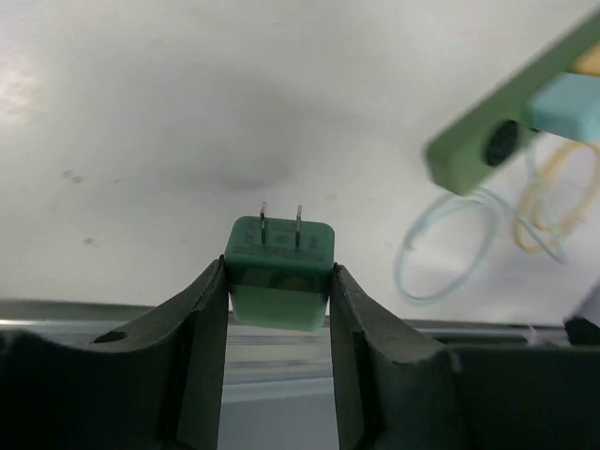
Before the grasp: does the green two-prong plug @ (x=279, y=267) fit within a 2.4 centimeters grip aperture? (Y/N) N
